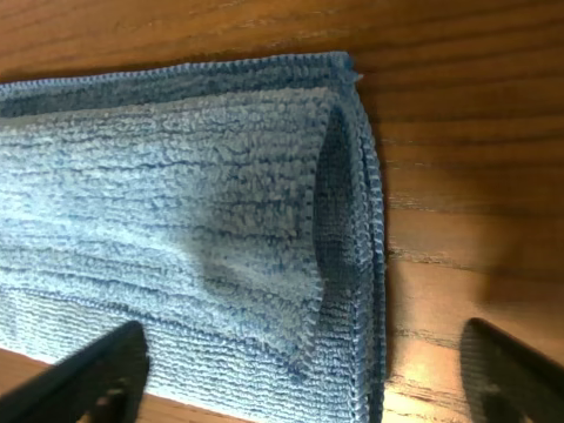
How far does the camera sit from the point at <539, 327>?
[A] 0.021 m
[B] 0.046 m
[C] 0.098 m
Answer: C
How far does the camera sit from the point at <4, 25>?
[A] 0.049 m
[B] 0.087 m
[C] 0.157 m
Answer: C
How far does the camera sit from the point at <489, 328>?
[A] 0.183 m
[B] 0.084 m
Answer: B
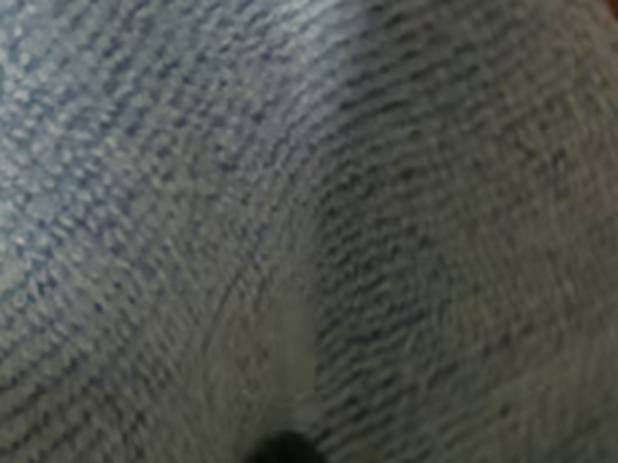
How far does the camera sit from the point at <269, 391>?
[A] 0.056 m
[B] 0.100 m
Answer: B
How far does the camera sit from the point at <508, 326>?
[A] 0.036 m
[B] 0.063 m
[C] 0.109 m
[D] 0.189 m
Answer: C
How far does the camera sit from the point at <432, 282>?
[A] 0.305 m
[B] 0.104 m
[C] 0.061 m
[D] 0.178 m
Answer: B
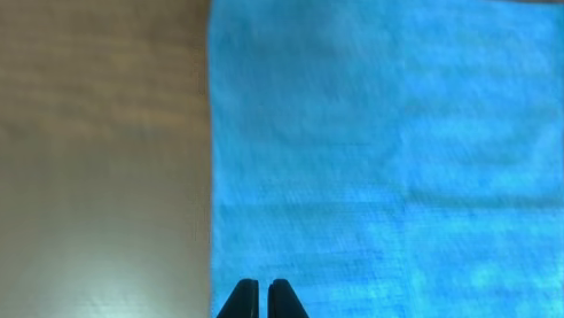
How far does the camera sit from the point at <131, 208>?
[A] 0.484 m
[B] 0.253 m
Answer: B
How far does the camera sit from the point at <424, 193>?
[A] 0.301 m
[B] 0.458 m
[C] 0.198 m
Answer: A
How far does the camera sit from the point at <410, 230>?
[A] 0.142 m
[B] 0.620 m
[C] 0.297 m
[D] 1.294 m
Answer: C
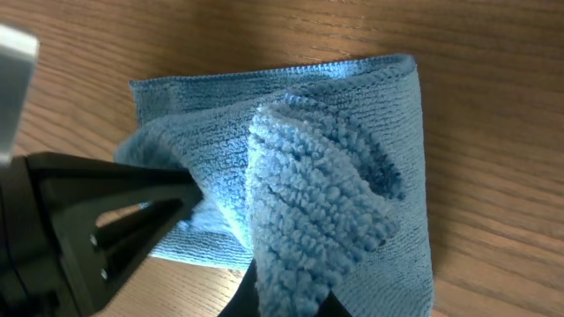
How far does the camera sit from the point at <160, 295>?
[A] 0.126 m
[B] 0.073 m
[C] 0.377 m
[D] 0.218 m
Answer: D
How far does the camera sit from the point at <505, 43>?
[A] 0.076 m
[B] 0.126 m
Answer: B
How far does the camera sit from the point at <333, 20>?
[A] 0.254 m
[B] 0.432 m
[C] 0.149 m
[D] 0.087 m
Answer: C
